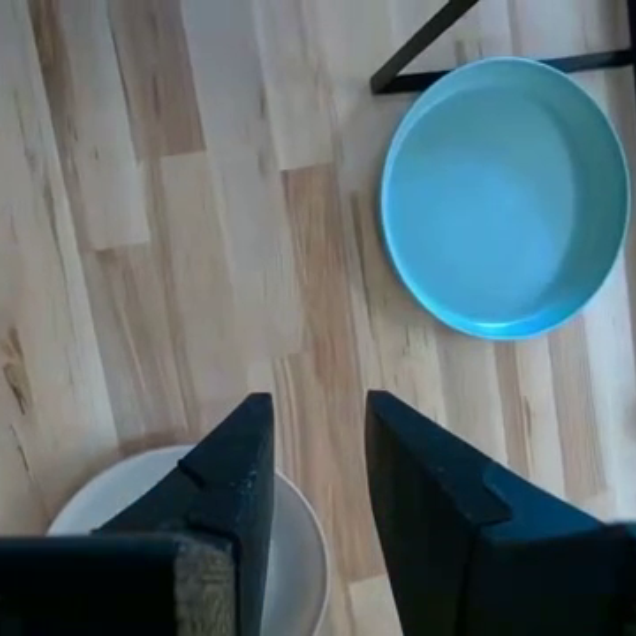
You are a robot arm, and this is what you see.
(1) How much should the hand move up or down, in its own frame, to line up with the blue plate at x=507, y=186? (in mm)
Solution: 3 mm up.
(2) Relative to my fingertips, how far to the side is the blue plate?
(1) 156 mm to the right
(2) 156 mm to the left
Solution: (1) 156 mm to the right
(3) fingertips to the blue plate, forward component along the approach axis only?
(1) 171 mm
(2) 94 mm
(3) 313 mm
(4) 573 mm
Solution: (3) 313 mm
